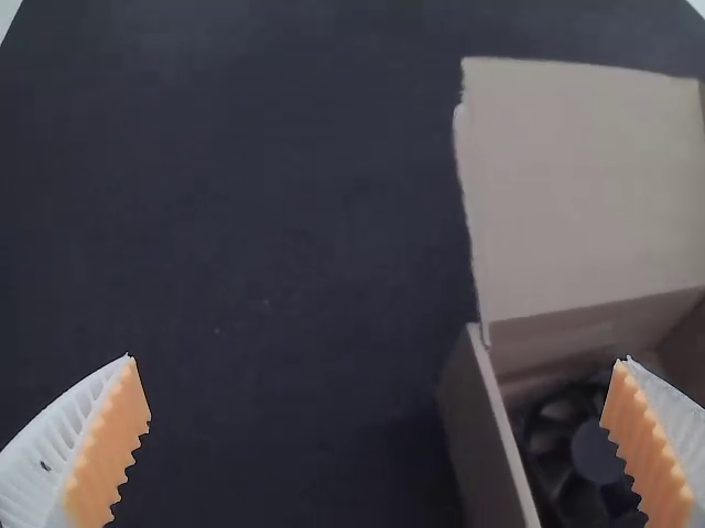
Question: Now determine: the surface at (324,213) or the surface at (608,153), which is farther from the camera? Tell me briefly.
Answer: the surface at (324,213)

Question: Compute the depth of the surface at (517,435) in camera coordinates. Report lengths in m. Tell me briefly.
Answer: Approximately 0.349 m.

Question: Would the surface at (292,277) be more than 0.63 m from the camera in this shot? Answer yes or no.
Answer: no

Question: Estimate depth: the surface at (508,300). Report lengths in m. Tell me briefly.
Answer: It's roughly 0.291 m from the lens.

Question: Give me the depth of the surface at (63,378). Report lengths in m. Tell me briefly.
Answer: I'd say 0.333 m.

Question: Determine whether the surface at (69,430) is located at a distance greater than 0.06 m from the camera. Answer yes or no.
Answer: yes

